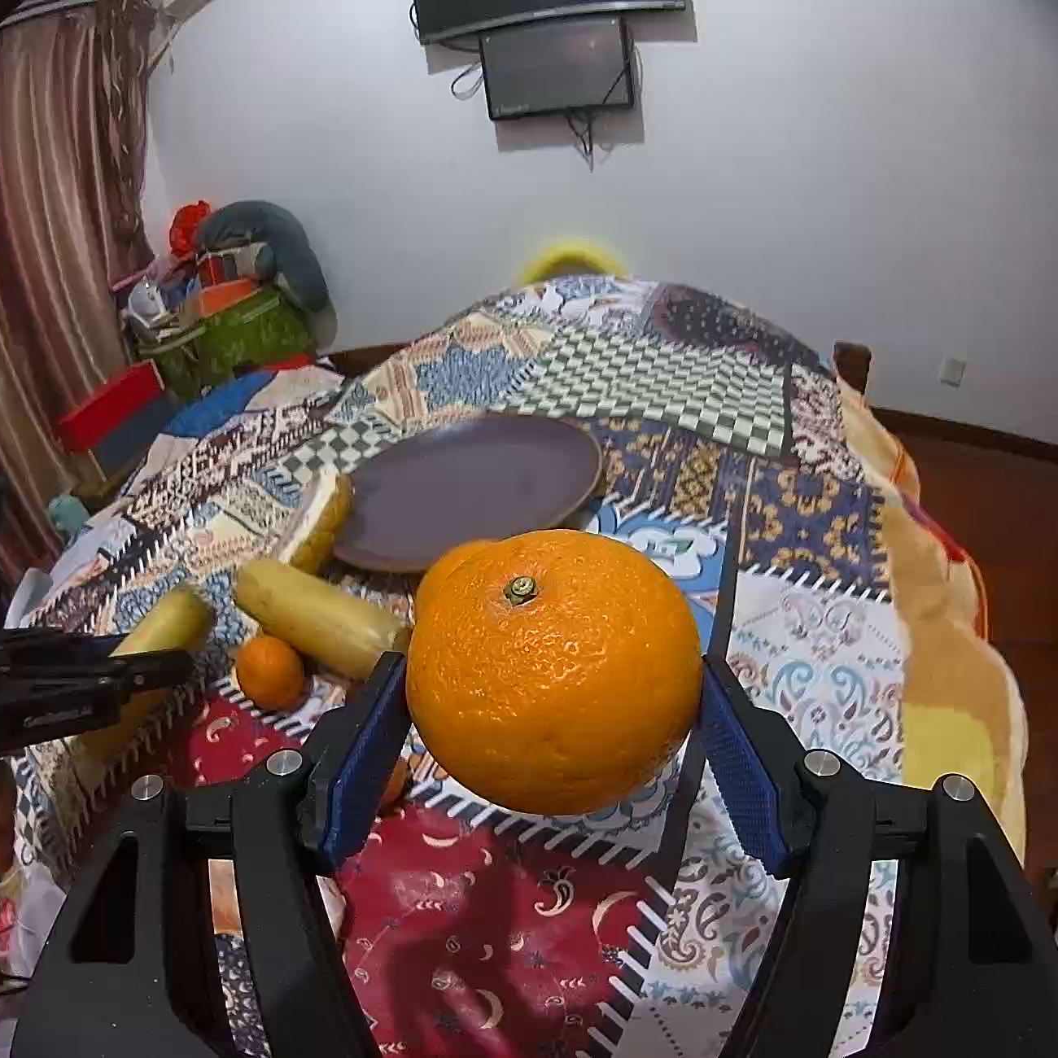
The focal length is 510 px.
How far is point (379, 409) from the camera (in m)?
0.450
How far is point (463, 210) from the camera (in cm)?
127.4
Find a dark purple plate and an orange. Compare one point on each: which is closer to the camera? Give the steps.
Dark purple plate: at (492, 475), depth ≈ 35.7 cm
Orange: at (552, 677), depth ≈ 8.5 cm
Depths: 8.5 < 35.7
Answer: orange
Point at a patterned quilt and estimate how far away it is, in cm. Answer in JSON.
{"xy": [614, 931], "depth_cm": 13.0}
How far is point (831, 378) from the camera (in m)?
0.508
